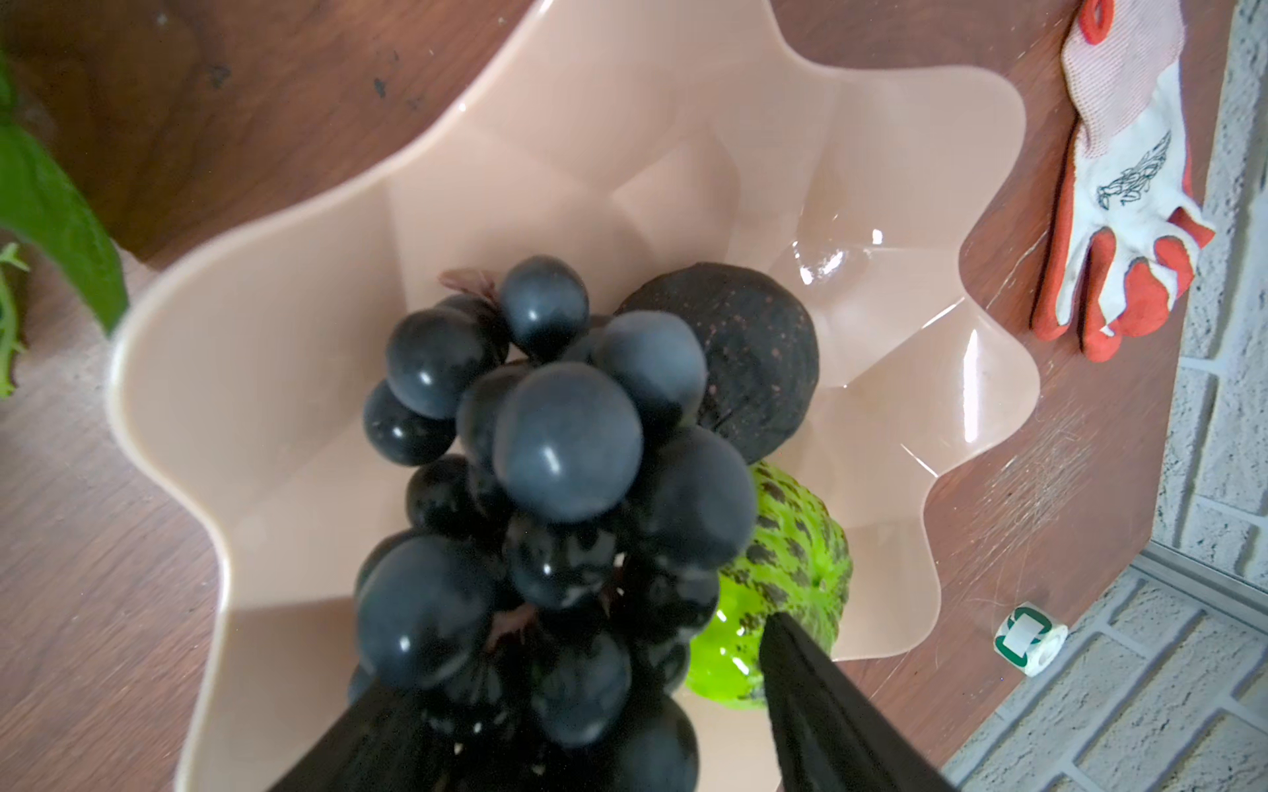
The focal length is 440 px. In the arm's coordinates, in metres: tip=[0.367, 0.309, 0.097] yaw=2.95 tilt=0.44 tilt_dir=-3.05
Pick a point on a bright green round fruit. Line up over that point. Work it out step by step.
Bright green round fruit: at (782, 570)
Where the gripper would land: (619, 644)
Error right in the image ≈ 0.058 m
Error up in the image ≈ -0.009 m (as if seen from straight overhead; perspective puts the point's pixel above the landing spot)
Image right, in the arm's axes = (cos(yaw), sin(yaw)) = (cos(2.95), sin(2.95)) = (-0.982, 0.190)
Image up, in the arm's axes = (-sin(yaw), cos(yaw)) = (-0.190, -0.982)
Move = error right × image right + error up × image up = 0.058 × (-0.982, 0.190) + (-0.009) × (-0.190, -0.982) = (-0.055, 0.020) m
New position = tip + move = (0.367, 0.309) + (-0.055, 0.020) = (0.312, 0.329) m
Length of the move = √((-0.055)² + 0.020²) = 0.059 m
Lined up already (within 0.02 m)? 0.059 ≥ 0.02, so no
